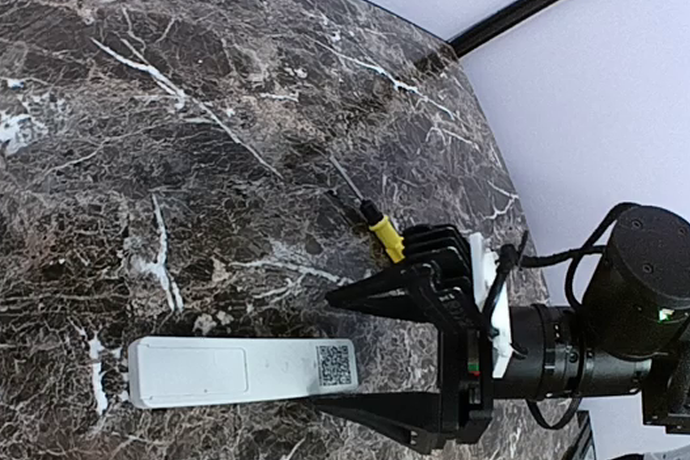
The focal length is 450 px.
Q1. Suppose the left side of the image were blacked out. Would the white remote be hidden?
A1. Yes.

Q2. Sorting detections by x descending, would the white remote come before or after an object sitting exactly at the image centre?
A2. After.

